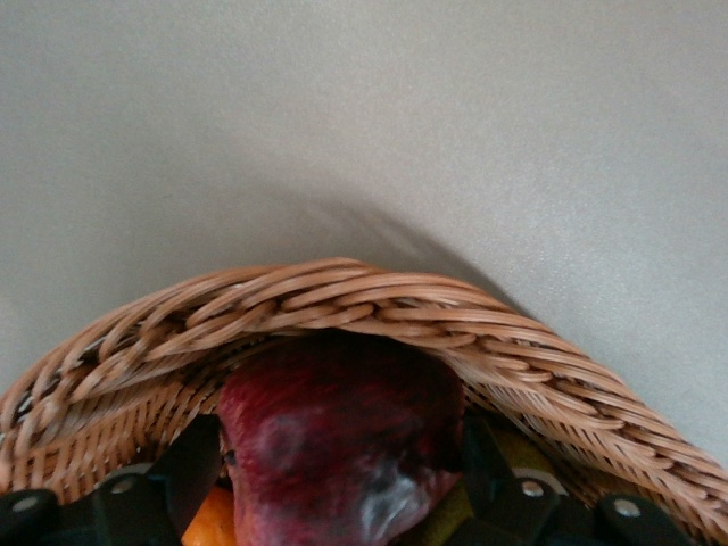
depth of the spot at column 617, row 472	16 centimeters
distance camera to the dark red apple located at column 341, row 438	12 centimeters
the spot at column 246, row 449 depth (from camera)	12 centimeters
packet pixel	not found
